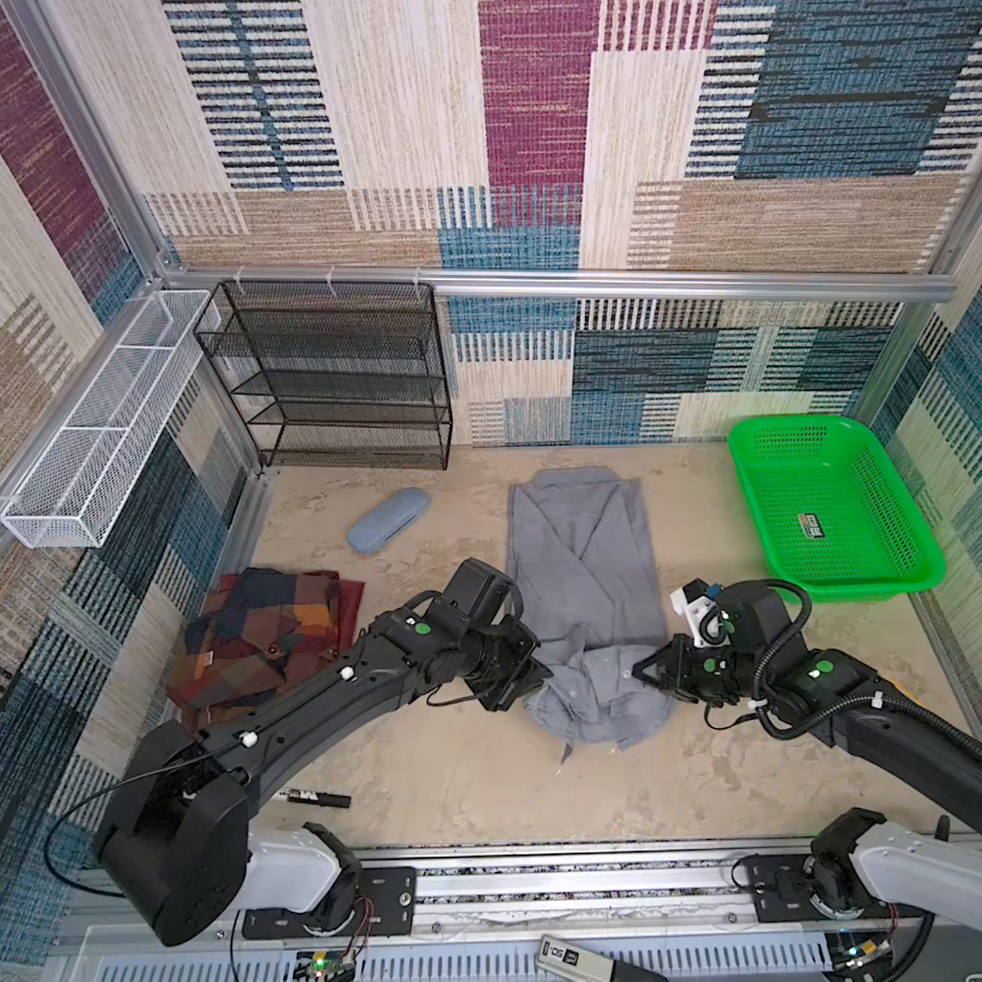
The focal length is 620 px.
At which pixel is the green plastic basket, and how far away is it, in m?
(831, 521), 1.105 m
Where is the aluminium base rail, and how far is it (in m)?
(664, 909), 0.745 m
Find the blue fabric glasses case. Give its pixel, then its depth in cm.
(403, 508), 111.5 cm
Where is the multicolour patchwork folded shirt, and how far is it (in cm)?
(213, 642), 91.9 cm
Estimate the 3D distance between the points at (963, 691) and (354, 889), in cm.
92.3
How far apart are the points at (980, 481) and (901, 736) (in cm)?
57.8
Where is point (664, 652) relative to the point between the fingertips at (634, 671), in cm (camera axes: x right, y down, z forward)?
3.0, -3.4, -4.2
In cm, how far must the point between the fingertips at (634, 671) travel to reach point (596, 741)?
10.3
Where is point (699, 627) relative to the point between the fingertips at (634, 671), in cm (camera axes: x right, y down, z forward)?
6.7, -7.0, -6.3
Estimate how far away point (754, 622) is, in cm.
64.1
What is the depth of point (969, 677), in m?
0.956
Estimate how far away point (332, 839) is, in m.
0.673
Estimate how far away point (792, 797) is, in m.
0.827
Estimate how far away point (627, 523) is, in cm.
109.2
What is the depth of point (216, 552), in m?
1.137
